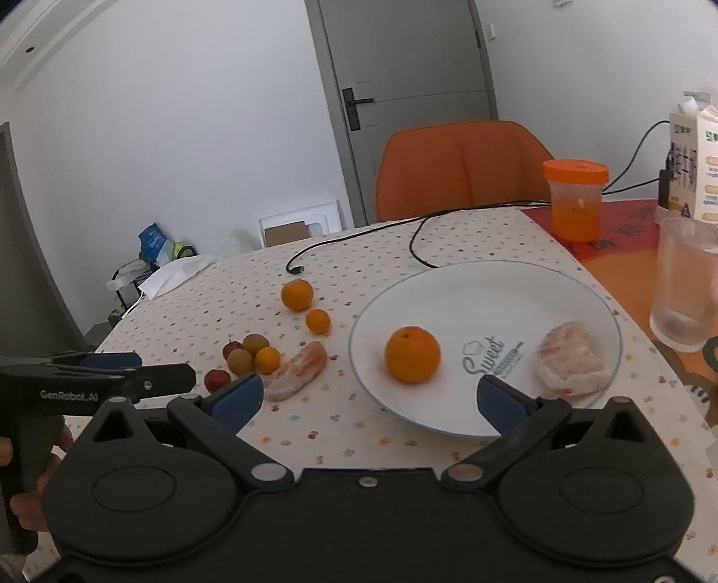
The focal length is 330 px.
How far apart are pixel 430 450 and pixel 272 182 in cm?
177.5

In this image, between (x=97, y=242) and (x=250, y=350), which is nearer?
(x=250, y=350)

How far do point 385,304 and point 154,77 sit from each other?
2091 mm

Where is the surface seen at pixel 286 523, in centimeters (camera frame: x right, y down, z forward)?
(-1.3, 3.6, 4.3)

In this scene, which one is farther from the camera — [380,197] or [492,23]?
[492,23]

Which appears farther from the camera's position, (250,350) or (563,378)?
(250,350)

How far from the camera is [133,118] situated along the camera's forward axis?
4.751ft

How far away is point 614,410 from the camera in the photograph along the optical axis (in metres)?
0.066

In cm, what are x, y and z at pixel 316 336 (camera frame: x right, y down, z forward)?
(-5.3, 4.1, 33.5)

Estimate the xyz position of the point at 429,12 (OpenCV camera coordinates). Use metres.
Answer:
(0.317, -1.481, 1.254)

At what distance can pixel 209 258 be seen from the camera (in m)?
0.619

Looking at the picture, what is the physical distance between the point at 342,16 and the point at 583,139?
131.1cm

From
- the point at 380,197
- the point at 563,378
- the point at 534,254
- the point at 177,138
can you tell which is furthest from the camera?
the point at 177,138

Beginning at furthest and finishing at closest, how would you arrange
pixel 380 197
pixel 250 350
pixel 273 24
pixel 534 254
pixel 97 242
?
1. pixel 97 242
2. pixel 273 24
3. pixel 380 197
4. pixel 534 254
5. pixel 250 350

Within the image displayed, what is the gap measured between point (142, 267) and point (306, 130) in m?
1.286

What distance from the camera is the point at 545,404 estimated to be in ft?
0.262

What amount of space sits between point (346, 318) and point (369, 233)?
0.265 metres

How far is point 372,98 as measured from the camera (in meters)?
1.500

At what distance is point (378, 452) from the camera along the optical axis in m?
0.202

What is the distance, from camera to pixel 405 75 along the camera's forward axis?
4.724 ft

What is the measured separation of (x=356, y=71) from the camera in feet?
4.679

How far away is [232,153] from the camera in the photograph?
1624mm

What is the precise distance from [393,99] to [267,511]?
180.0cm
